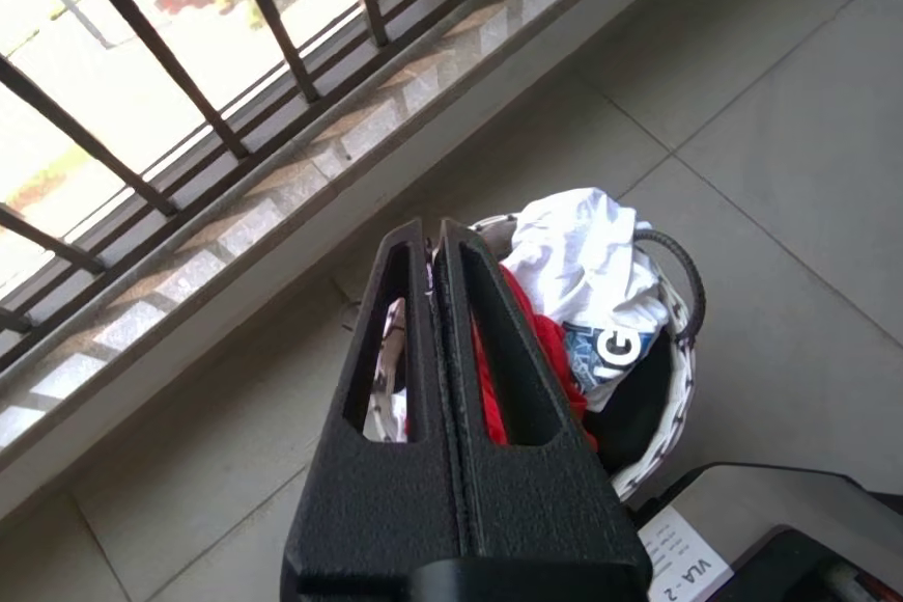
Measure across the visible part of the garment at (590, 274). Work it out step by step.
Actual span ≈ 22.6 cm
Opposite edges: (544, 198), (641, 358)
Span in the image = √((641 - 544)² + (358 - 198)²) = 187 px
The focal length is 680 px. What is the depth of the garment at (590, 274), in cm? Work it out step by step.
Depth = focal length · actual span / span in the image = 680 · 22.6 / 187 = 82.2 cm
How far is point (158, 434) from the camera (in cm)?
126.5
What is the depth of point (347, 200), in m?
1.099
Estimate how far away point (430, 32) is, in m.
1.032
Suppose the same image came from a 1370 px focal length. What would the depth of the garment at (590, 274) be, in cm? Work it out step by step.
Depth = focal length · actual span / span in the image = 1370 · 22.6 / 187 = 165.6 cm
